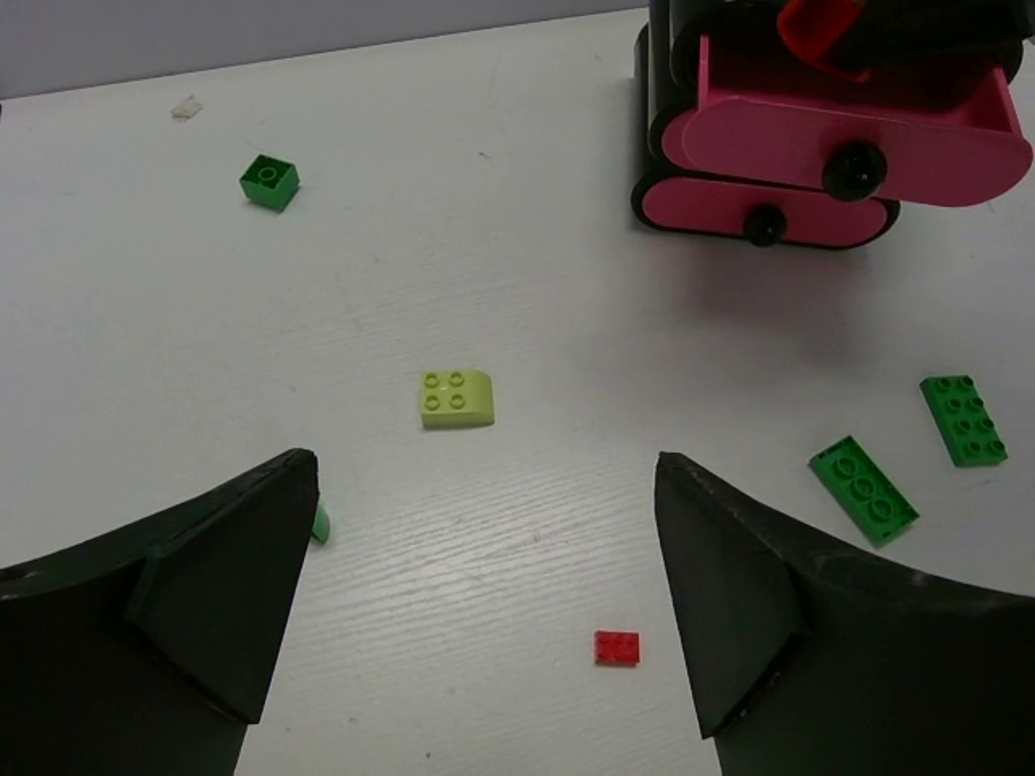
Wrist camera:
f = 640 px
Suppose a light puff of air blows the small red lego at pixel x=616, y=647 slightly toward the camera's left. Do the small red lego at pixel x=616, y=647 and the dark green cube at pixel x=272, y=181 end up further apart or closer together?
Closer together
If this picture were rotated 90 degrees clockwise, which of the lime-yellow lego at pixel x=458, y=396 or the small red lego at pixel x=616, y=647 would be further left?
The small red lego
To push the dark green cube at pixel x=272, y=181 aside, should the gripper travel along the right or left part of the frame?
Left
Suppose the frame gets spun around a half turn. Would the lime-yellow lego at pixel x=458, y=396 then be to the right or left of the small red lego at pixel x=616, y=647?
Right
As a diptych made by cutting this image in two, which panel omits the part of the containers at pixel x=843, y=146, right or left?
Left
